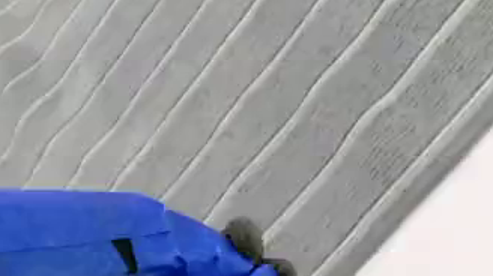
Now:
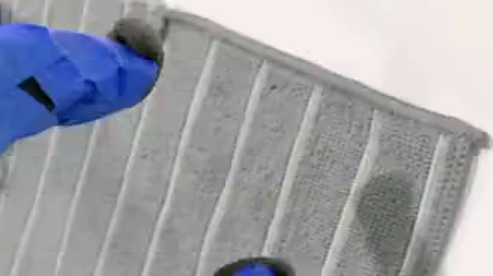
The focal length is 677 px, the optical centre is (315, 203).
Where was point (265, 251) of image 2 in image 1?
[381, 7]
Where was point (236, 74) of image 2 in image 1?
out of view
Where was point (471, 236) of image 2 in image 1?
out of view
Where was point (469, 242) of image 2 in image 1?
out of view
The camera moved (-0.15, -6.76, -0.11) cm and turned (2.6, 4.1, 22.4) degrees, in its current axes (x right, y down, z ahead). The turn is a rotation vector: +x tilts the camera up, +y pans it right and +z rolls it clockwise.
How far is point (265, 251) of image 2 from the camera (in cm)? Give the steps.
In image 1: (381, 7)
Lens distortion: small
With the camera's turn undone = (381, 7) rotated by (-2.6, -4.1, -22.4) degrees = (260, 38)
Shift in y = 38 - 251 = -213 px
Pixels from centre = 38 - 203 = -165 px
Depth = (focal length × move down - pixels from centre × move ahead) / shift = (677 × (-6.76) - (-165) × (-0.11)) / (-213) = (-4576.52 - 18.15) / (-213) = -4594.67 / (-213) = 21.6 cm
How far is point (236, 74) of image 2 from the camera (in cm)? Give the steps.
In image 1: out of view, so can't triangulate
Estimated depth ≈ 23.0 cm
